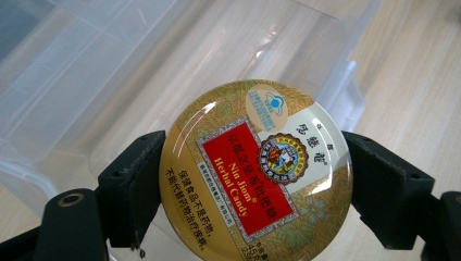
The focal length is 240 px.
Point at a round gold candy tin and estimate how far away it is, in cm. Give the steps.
Position in the image: (257, 175)
Opposite edges: (160, 170), (350, 170)
Apparent span = 350 - 160 = 190 px
Real span: about 6.5 cm
Distance = focal length * real span / apparent span = 240 * 6.5 / 190 = 8.2 cm
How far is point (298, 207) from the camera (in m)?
0.076
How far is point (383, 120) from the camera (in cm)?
24.3
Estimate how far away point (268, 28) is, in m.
0.287
